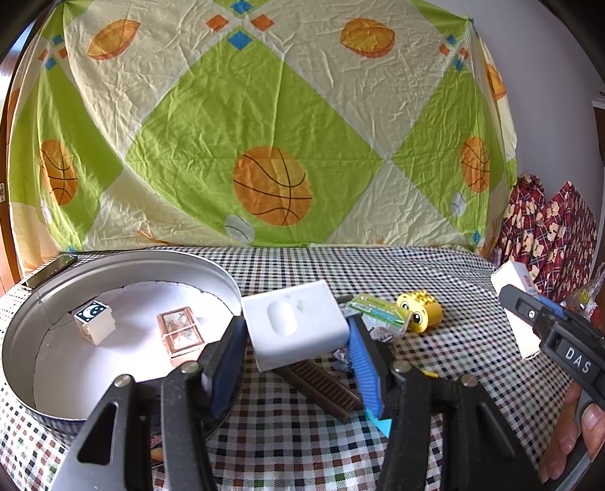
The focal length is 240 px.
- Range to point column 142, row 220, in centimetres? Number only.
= 42.0
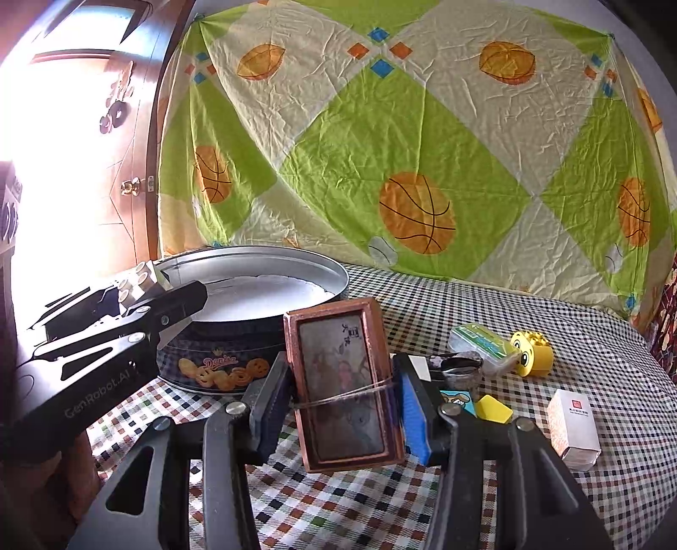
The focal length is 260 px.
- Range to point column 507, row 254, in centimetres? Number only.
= 44.4
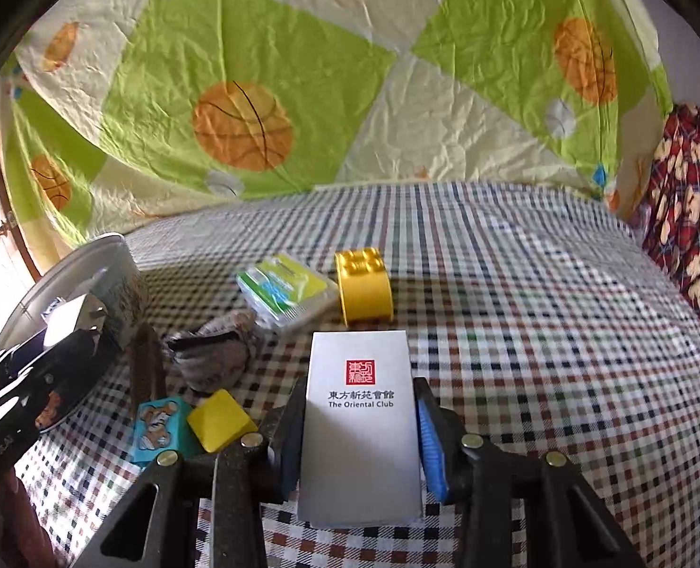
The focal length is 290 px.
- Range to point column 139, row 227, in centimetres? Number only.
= 47.9
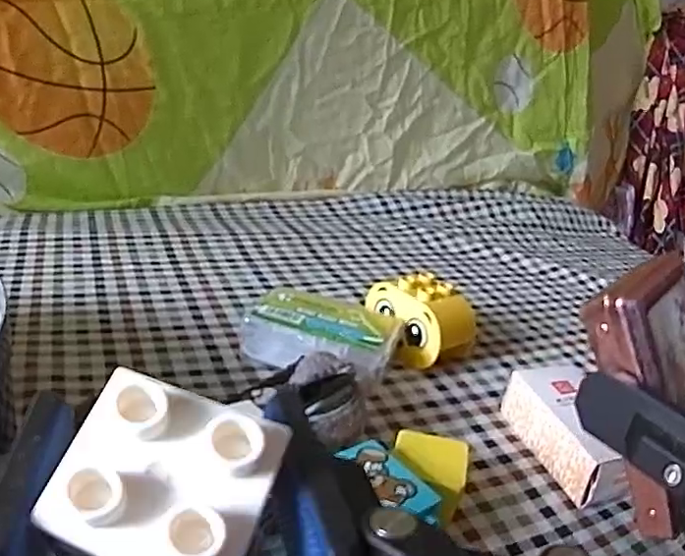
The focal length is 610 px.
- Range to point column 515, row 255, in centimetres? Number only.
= 52.3
